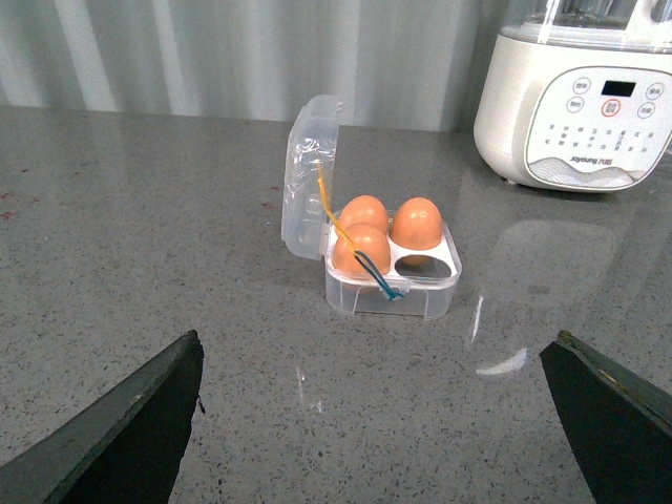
| range to point <440, 369> | 272 mm |
| point <18, 347> camera distance | 271 mm |
| farther of point <156, 246> and point <633, 221> | Point <633, 221> |
